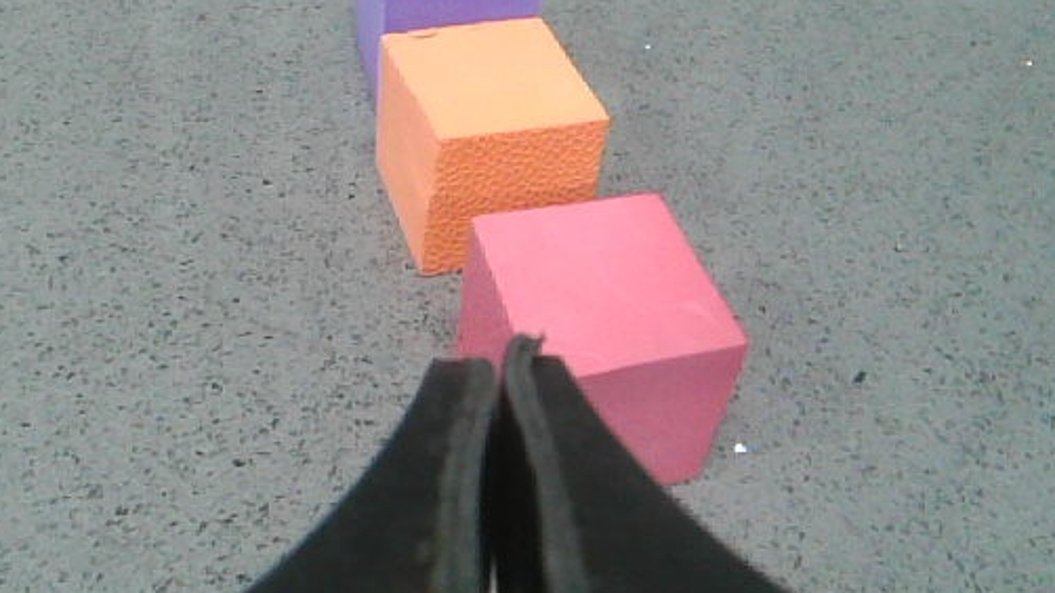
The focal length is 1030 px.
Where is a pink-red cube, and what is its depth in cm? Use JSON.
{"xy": [610, 318], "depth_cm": 26.2}
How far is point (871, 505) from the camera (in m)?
0.30
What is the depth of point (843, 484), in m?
0.30
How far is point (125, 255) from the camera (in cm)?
34.3
